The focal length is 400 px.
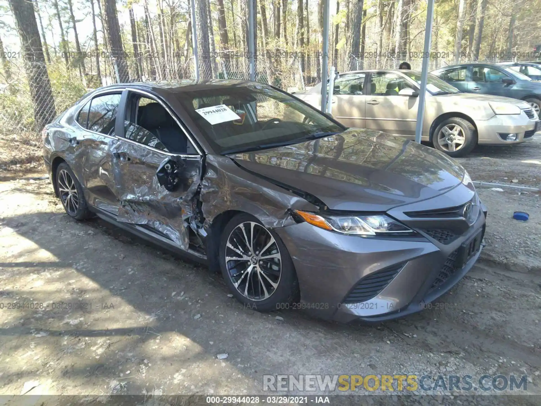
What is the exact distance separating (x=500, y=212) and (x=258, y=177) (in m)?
3.24

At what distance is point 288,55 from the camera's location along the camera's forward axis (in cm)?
1848

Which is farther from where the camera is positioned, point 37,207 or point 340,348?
point 37,207

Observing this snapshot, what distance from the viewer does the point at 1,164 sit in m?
7.61

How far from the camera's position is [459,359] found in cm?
247

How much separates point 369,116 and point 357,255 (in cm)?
655

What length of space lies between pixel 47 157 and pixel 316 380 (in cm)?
441

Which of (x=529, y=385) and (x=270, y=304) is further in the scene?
(x=270, y=304)

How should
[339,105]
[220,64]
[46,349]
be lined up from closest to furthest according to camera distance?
[46,349] → [339,105] → [220,64]

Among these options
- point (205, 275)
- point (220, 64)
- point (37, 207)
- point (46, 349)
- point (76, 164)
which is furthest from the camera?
point (220, 64)

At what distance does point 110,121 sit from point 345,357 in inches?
125

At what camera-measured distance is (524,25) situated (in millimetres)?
42750

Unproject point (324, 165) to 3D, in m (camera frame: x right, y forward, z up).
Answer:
(0.38, 2.89, 0.27)

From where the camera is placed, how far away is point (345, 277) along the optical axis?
8.00ft

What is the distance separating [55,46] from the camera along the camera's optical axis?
10.3 m

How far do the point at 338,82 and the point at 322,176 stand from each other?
6945 mm

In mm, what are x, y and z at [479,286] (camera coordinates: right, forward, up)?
(1678, 3240, -671)

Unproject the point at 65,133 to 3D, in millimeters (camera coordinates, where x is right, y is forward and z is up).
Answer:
(-2391, 4699, 806)

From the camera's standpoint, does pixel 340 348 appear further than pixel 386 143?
No

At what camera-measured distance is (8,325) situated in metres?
3.03

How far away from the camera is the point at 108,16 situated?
12.6m

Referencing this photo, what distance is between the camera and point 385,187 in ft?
8.61

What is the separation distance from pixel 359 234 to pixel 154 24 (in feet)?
115
